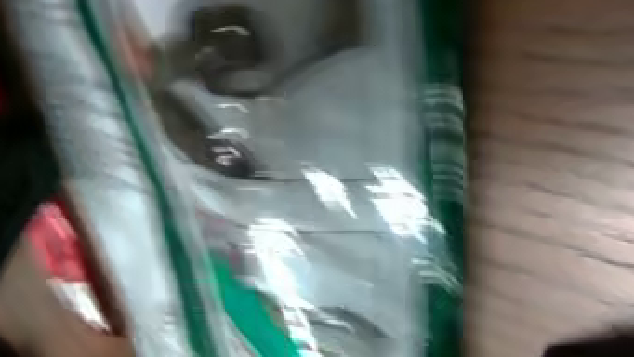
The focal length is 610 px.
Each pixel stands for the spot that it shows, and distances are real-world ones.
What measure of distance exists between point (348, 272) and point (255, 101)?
0.116 ft

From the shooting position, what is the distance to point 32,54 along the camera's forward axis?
0.168 metres

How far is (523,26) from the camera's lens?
0.223 ft

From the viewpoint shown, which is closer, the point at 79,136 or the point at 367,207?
the point at 367,207

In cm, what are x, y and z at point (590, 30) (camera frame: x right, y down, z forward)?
(2.8, -1.5, 6.3)

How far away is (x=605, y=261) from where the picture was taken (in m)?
0.075

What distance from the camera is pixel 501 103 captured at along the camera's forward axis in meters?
0.074

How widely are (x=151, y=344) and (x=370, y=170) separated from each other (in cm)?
15.3

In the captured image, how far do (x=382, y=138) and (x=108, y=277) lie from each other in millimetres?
155

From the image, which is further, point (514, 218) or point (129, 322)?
point (129, 322)

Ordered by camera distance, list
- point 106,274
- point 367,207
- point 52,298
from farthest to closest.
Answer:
point 52,298 > point 106,274 > point 367,207

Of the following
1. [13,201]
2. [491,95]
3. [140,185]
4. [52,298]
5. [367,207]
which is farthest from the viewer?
[52,298]

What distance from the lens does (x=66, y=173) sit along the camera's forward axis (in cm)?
19.4

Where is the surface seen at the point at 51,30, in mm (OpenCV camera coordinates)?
(-68, -38, 151)

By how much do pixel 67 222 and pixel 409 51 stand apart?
177 mm

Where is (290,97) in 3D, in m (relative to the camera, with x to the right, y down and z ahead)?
(-0.004, -0.013, 0.100)

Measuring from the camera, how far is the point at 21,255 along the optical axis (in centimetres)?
30.6

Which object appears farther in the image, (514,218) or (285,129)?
(285,129)

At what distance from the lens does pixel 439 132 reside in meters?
0.083

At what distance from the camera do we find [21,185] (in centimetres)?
18.0

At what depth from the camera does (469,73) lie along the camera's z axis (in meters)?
0.075

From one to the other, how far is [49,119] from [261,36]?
112 millimetres
